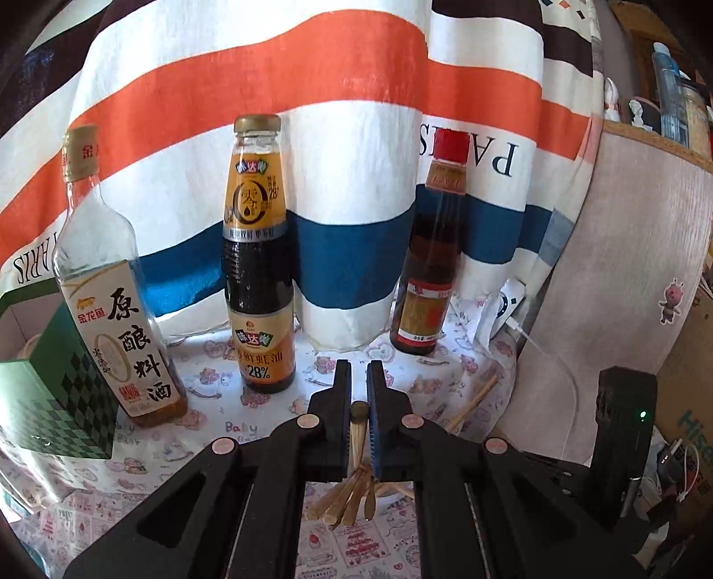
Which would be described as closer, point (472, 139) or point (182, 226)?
point (182, 226)

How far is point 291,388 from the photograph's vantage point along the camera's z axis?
26.4 cm

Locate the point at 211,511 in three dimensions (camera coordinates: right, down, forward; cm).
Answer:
(-3.2, 4.8, 4.1)

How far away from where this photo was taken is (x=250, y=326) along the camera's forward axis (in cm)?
20.9

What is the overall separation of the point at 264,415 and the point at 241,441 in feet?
0.119

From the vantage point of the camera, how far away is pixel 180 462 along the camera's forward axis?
20.4 cm

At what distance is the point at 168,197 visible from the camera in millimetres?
161

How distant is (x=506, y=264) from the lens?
0.919 ft

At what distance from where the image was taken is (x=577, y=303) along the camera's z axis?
0.261 meters

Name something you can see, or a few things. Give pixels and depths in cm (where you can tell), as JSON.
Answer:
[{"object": "brown cardboard box", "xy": [686, 379]}, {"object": "broad striped curtain", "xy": [357, 134], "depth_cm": 13.6}, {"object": "pale fabric-draped cabinet", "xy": [624, 290]}]

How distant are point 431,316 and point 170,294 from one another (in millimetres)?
269

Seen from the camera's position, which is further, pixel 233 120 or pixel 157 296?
pixel 157 296

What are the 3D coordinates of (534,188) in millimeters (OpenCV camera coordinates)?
(216, -132, 260)

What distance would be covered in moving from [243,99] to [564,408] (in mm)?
495

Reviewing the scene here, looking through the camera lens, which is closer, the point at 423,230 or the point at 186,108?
the point at 186,108

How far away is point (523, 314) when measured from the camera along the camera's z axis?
0.342 metres

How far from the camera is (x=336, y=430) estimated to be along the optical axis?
0.076 metres

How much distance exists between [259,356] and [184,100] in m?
0.218
